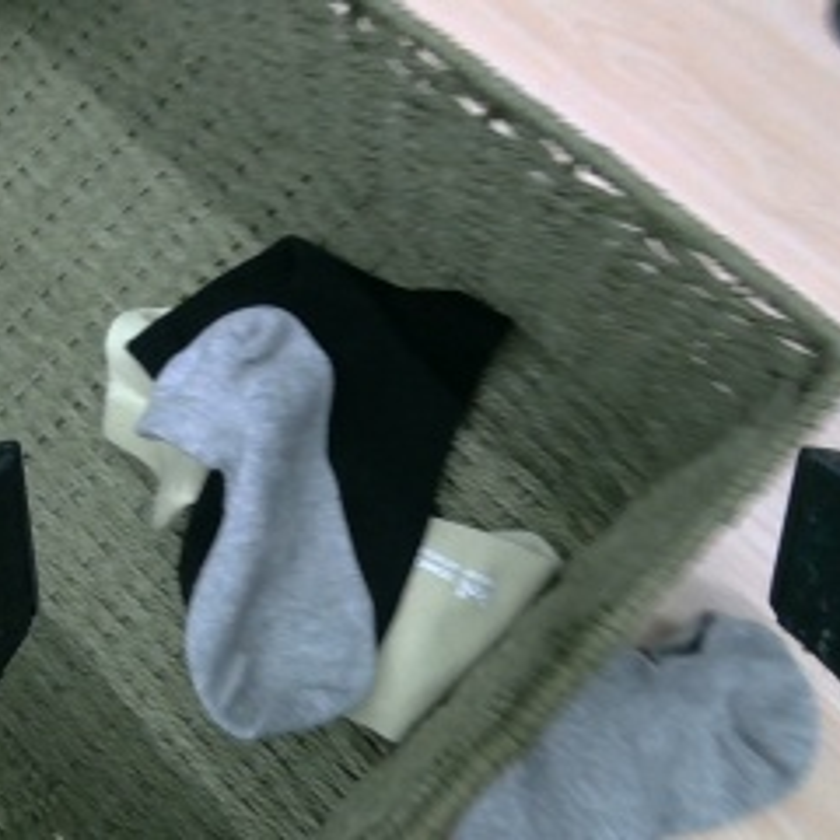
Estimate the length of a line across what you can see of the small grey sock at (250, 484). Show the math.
Real span ~ 13.4 cm
Opposite edges: (222, 320), (293, 730)
Apparent span = sqrt((293 - 222)**2 + (730 - 320)**2) = 416 px
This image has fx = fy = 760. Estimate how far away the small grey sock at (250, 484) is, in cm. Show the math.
Distance from the camera = focal length * real span / apparent span = 760 * 13.4 / 416 = 24.5 cm
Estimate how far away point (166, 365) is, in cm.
28.0
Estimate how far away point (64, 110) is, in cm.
34.7
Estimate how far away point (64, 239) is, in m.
0.333
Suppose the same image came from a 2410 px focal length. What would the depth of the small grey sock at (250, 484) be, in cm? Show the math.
Distance from the camera = focal length * real span / apparent span = 2410 * 13.4 / 416 = 77.6 cm
